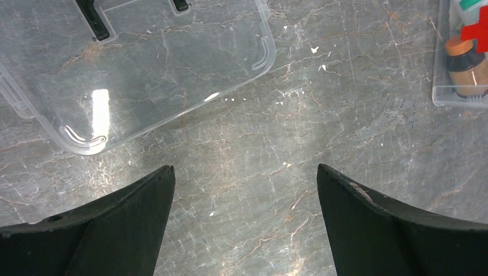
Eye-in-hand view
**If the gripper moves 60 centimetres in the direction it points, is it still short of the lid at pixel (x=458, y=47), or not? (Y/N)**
N.

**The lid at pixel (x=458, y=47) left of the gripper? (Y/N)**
N.

